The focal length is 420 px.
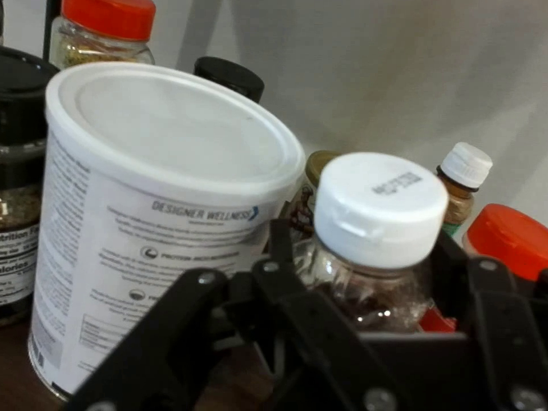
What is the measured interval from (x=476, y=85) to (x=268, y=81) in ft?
0.755

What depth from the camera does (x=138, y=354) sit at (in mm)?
89

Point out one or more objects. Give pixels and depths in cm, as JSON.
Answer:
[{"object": "white container", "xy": [152, 228], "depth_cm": 14.2}]

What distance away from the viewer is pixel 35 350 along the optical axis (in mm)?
204

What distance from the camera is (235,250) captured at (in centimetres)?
16.1

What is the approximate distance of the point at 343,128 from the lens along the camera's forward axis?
49.7 centimetres

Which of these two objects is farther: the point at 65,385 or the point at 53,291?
the point at 65,385

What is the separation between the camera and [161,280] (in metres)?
0.156

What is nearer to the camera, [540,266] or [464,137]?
[540,266]

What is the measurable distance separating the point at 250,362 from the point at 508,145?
367mm

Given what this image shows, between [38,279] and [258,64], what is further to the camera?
[258,64]

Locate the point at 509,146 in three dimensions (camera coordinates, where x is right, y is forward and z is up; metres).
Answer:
(0.255, 0.450, 0.063)

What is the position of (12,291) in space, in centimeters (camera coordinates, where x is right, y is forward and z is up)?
(-12.9, 20.8, -4.2)

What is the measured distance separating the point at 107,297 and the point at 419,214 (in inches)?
4.65

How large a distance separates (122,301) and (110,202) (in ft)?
0.145

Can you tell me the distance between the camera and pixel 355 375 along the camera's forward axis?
0.075 metres

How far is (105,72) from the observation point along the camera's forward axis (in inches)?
6.98

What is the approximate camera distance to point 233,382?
0.243 m
